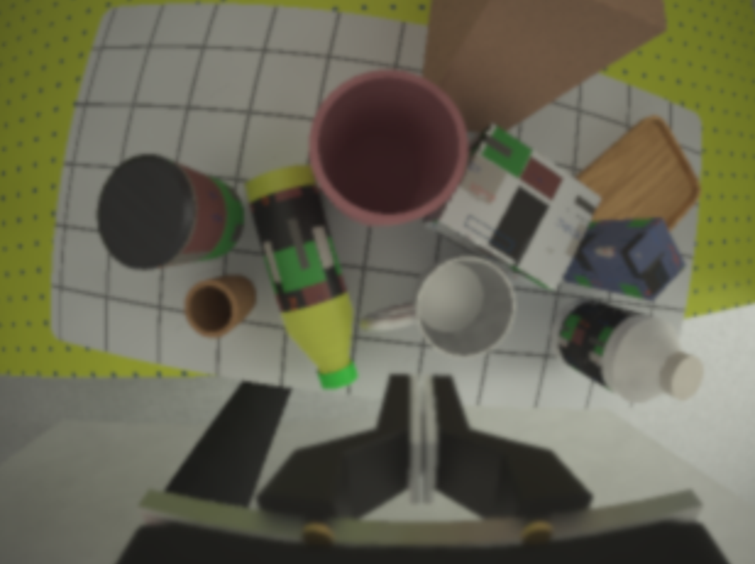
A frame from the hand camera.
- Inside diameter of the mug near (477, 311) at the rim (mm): 68 mm
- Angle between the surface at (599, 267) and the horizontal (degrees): 90 deg
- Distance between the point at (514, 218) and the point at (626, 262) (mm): 80 mm
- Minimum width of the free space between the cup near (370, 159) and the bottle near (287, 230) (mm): 6 mm
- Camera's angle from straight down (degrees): 7 deg
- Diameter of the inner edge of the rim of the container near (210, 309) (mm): 32 mm
